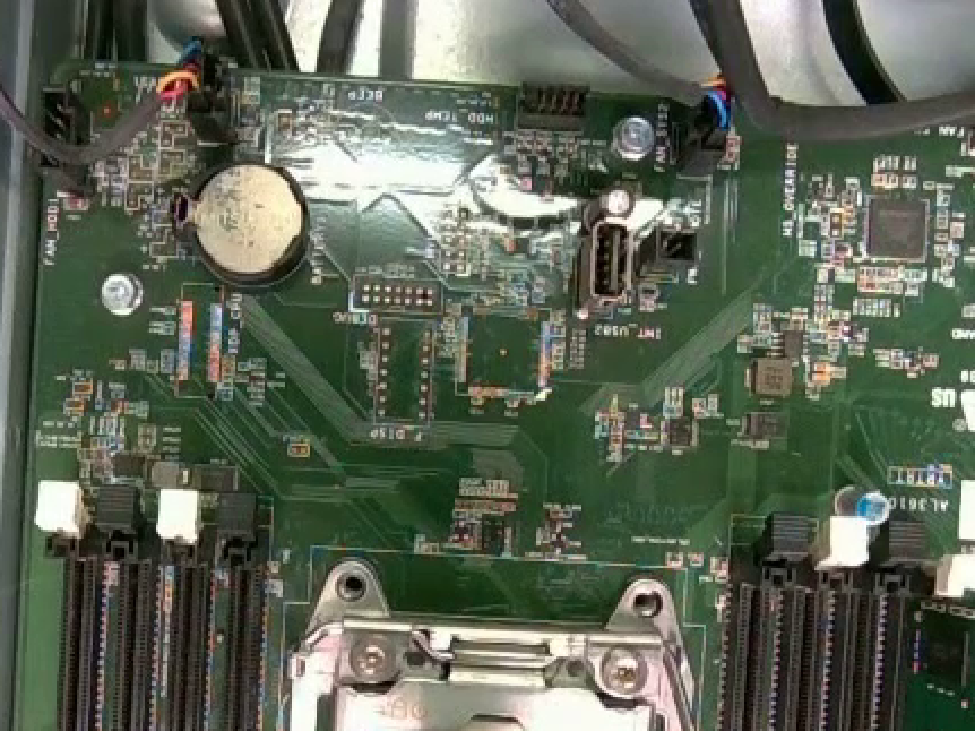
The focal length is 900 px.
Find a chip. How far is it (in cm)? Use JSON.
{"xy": [899, 222], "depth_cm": 17.0}
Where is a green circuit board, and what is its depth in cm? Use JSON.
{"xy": [426, 410], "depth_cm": 16.9}
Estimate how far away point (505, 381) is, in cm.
16.9
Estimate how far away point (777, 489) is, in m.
0.170
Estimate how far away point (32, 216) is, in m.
0.166
